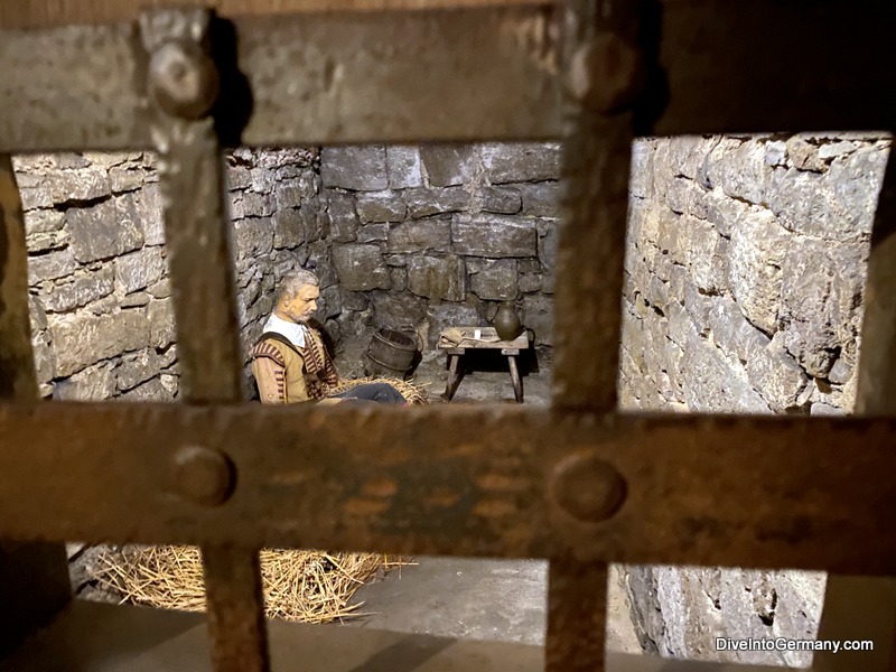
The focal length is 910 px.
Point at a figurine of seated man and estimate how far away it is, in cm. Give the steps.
Position in the image: (302, 353)
Endpoints: (278, 288), (335, 402)
Size in the image = sqrt((335 - 278)^2 + (402 - 288)^2) = 127 px
Actual size ≈ 58.0 cm
Distance from the camera = focal length * actual size / size in the image = 910 * 58.0 / 127 = 415.6 cm
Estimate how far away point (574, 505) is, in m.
1.364
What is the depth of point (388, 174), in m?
5.677
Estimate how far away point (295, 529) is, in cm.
138.8
